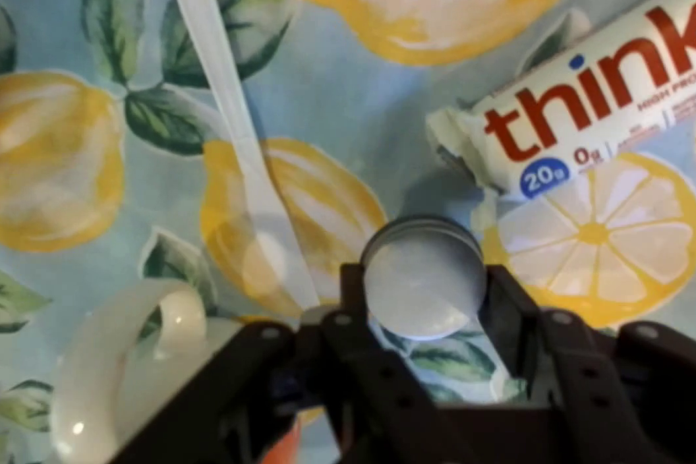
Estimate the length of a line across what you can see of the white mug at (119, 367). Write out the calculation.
Physical span ≈ 6.6 cm
Opposite edges: (50, 438), (196, 290)
Span in pixels = √((196 - 50)² + (438 - 290)²) = 208 px
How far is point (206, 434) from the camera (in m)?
0.09
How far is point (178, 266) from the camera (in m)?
0.20
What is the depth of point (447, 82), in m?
0.16
